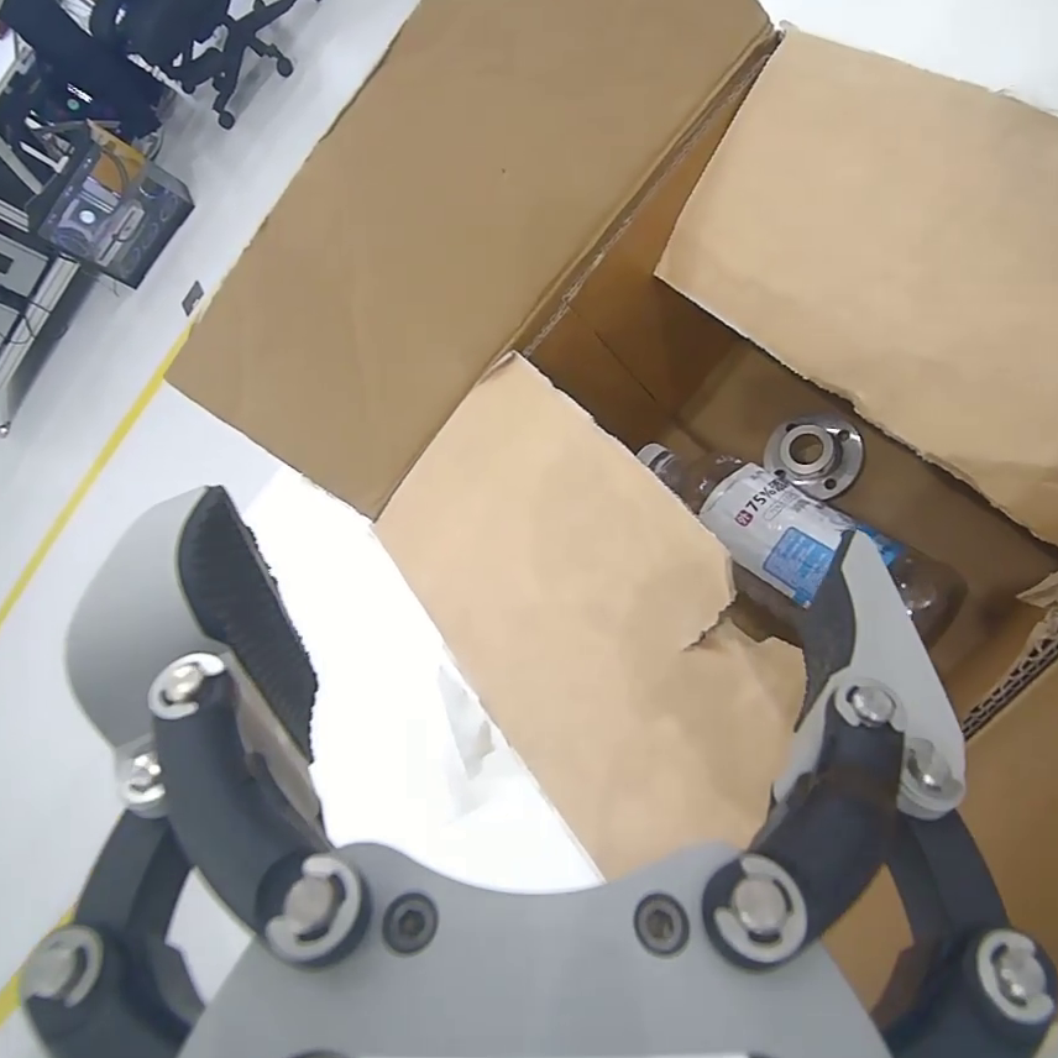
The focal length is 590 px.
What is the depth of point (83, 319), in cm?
262.3
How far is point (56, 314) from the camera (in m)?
2.83
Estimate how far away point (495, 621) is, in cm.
25.4
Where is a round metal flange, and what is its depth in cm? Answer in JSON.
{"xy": [816, 452], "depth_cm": 36.2}
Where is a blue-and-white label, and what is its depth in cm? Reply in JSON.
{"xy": [790, 544], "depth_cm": 29.1}
